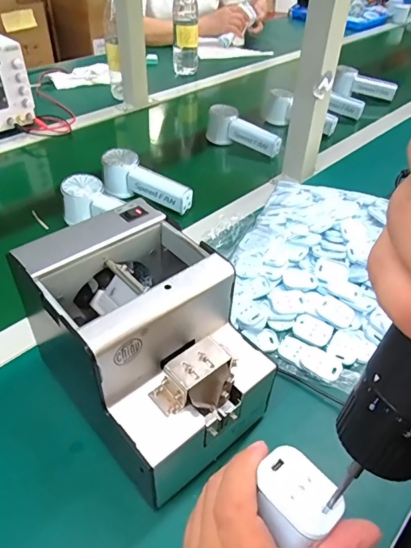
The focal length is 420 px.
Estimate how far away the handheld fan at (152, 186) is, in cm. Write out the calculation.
Endpoints: (102, 167), (193, 193)
Physical size ≈ 14.1 cm
Apparent size = √((193 - 102)² + (193 - 167)²) = 95 px
Depth = focal length × physical size / apparent size = 420 × 14.1 / 95 = 62.3 cm
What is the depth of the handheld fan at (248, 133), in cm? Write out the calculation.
Endpoints: (207, 123), (281, 140)
Physical size ≈ 14.3 cm
Apparent size = √((281 - 207)² + (140 - 123)²) = 76 px
Depth = focal length × physical size / apparent size = 420 × 14.3 / 76 = 79.0 cm
